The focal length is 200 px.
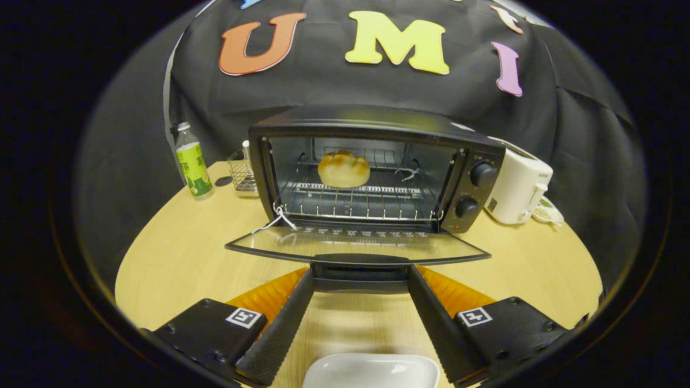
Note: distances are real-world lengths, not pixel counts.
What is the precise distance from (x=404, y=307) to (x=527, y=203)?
1.103ft

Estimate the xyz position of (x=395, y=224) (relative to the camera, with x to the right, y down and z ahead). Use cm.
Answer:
(8.0, 5.5, 30.2)

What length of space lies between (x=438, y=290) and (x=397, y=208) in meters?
0.24

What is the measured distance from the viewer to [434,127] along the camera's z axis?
8.52 inches

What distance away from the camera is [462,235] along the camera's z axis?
29.8 centimetres

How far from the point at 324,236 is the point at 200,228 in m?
0.26

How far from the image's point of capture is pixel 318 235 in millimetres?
299

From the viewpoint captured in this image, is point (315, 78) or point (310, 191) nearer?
point (310, 191)

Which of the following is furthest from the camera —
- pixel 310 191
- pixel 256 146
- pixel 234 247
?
pixel 310 191

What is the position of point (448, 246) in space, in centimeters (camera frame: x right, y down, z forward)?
(16.7, 9.8, 27.7)

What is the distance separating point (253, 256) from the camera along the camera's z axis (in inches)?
10.32

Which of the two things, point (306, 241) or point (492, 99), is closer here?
point (306, 241)

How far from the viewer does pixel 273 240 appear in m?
0.29

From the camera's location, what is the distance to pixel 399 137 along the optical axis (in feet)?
0.64

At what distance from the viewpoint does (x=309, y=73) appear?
47.8cm

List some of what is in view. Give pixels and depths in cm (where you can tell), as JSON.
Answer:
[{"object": "bun", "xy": [343, 168]}, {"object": "broad matte block", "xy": [210, 329]}, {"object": "square white-bordered fiducial marker sticker", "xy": [246, 317], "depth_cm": 6.4}, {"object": "glossy orange moulded panel", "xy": [273, 290], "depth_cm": 10.3}]

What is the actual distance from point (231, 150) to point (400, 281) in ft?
2.28

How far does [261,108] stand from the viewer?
52.3 cm
